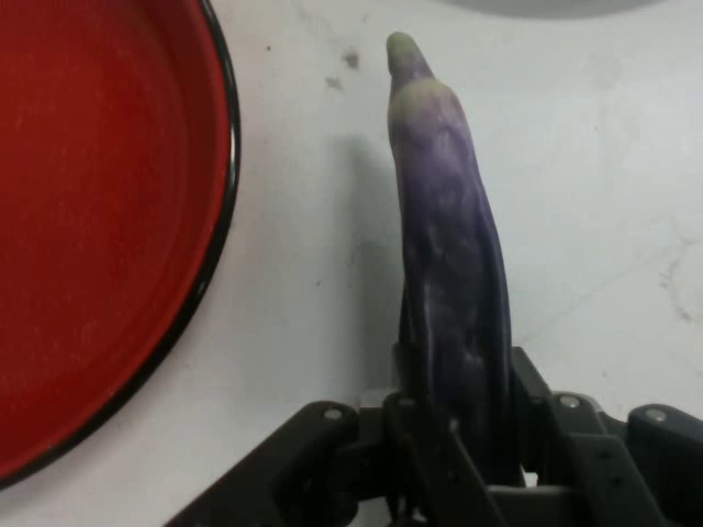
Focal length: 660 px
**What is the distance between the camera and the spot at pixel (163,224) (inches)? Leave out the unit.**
9.6

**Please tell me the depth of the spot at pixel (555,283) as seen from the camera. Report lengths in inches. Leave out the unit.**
9.3

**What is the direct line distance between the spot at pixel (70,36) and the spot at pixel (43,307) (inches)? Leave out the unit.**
4.1

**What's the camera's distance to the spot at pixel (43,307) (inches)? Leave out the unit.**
9.5

